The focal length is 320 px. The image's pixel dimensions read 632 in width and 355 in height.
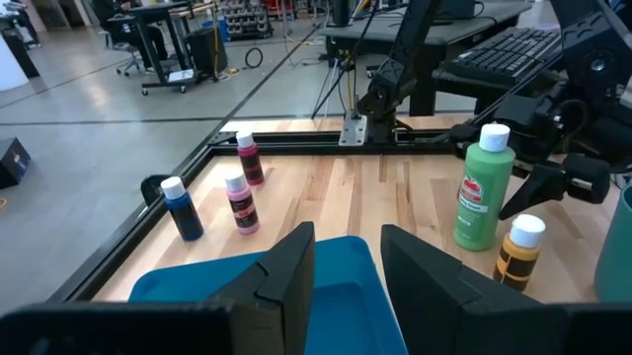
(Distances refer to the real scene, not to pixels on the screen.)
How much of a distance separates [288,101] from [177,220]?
9.688 ft

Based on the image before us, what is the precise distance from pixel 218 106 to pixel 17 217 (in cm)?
192.1

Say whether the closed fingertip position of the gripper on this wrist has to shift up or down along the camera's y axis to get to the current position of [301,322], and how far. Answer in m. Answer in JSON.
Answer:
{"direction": "down", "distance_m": 0.017}

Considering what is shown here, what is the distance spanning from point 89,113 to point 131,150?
137.7cm

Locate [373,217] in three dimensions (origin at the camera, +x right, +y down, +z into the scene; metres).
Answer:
(0.083, 0.057, 0.488)

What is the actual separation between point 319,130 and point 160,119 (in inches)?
119.93

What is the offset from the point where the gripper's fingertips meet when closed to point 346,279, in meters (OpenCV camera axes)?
(0.023, 0.102, 0.280)

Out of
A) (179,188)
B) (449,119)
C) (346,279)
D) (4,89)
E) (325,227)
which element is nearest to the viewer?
(346,279)

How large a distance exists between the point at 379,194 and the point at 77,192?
255.3 cm

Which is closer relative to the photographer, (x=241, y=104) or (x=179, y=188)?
(x=179, y=188)

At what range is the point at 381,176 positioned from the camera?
1.887 ft

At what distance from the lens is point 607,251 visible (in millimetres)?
319

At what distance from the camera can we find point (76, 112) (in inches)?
144.13

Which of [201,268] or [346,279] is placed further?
[346,279]

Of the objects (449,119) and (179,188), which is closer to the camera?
(179,188)

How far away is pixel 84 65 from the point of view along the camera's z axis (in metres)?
5.188

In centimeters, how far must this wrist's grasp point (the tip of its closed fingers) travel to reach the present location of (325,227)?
37.6

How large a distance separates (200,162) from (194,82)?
397.3 cm

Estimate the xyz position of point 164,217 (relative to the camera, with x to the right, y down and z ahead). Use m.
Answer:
(-0.262, 0.063, 0.539)

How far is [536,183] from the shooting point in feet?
1.201

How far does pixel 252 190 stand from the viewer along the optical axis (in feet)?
1.903

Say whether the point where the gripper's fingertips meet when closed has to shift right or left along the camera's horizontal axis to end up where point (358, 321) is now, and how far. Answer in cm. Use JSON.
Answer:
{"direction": "right", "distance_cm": 3.3}

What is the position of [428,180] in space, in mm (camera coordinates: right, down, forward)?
(187, 1, 549)

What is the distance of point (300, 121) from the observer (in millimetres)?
794

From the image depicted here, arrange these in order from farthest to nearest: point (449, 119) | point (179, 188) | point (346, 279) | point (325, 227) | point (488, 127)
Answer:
1. point (449, 119)
2. point (325, 227)
3. point (179, 188)
4. point (346, 279)
5. point (488, 127)

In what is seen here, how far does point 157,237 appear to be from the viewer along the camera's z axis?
19.70 inches

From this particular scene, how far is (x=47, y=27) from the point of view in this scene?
5.557 m
